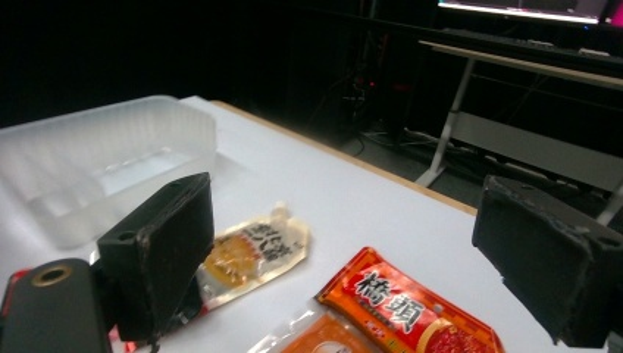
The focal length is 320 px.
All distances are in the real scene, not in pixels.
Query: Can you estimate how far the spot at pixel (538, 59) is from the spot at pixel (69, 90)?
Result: 155.4cm
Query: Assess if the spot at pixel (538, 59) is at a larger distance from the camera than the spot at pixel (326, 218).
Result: yes
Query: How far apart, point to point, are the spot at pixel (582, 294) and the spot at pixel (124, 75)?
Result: 151.7cm
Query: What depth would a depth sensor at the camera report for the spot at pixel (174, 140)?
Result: 52.0cm
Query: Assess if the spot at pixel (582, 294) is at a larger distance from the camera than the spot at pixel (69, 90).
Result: no
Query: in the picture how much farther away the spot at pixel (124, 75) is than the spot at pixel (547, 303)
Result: 120.6cm
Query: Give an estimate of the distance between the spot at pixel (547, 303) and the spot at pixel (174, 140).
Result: 53.5cm
